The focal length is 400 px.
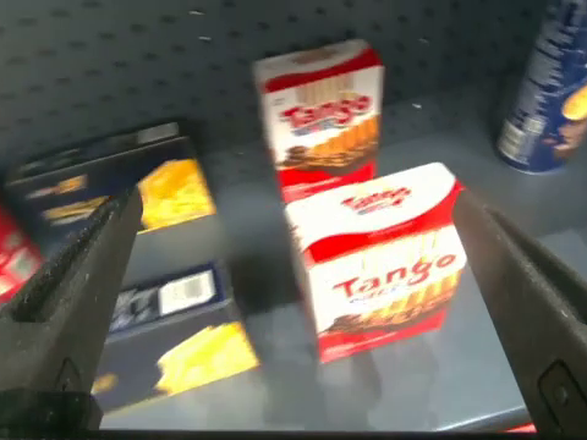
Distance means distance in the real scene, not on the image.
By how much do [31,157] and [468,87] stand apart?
1.458 ft

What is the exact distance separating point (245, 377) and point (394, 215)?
0.593ft

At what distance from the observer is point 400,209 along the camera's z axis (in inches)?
8.94

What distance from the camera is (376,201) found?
0.232 metres

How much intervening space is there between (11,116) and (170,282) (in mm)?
220

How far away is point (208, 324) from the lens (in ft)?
0.814

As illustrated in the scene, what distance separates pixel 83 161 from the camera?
0.342m

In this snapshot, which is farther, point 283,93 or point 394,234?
point 283,93

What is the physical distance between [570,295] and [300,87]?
275 millimetres

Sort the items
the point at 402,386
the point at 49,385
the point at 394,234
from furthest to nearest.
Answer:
1. the point at 402,386
2. the point at 394,234
3. the point at 49,385

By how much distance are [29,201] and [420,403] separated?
0.365 m

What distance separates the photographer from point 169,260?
39.6cm

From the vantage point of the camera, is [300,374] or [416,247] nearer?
[416,247]

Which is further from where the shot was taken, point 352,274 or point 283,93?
point 283,93

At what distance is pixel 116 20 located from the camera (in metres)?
0.300

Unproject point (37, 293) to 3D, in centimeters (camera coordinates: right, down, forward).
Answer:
(-5.1, 1.5, 7.7)

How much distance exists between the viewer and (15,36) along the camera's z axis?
11.24 inches

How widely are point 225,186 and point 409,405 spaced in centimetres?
28.3

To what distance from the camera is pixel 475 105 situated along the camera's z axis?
0.465m

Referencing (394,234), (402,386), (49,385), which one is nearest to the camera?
(49,385)

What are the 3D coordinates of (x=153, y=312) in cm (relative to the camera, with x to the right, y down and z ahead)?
(-8.4, 5.5, 23.6)

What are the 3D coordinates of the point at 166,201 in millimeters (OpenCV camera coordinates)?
(-127, -19, 398)

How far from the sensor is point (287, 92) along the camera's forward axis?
0.329 metres
